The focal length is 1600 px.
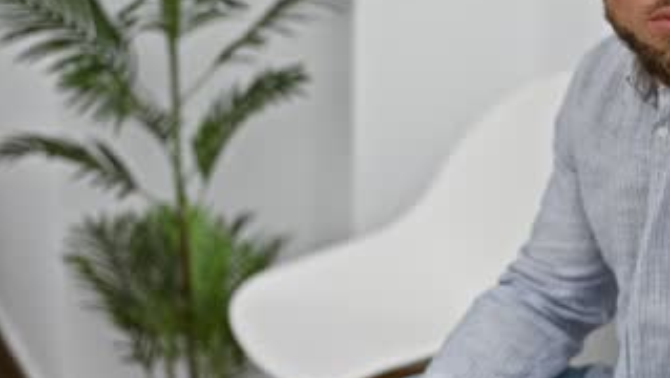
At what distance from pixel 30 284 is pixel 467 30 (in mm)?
1249

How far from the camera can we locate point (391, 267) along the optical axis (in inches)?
112

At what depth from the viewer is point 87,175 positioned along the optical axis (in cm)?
333

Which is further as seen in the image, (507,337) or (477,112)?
(477,112)

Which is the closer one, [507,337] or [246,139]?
[507,337]

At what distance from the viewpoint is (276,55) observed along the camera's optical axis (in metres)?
3.35

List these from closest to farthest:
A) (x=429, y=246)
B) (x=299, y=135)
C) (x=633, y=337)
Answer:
(x=633, y=337), (x=429, y=246), (x=299, y=135)

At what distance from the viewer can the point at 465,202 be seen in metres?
2.90

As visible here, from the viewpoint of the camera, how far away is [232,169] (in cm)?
338

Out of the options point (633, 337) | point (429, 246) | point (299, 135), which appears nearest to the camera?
point (633, 337)

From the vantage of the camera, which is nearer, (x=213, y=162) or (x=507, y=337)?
(x=507, y=337)

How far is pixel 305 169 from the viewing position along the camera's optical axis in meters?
3.43

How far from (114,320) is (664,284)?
1608 mm

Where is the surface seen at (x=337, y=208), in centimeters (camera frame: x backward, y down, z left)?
(-343, 4, -1)

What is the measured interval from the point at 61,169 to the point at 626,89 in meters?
1.68

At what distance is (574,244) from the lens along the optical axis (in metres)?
2.02

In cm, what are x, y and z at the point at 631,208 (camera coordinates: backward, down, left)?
(-186, 2, -35)

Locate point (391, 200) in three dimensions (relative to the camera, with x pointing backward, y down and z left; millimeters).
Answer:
(-3201, 23, -113)

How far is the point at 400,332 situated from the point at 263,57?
93 centimetres

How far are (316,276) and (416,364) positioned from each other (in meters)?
0.29

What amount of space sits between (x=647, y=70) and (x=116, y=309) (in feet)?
5.20

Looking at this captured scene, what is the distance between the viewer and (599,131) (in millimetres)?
1940

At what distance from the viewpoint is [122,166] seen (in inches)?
121
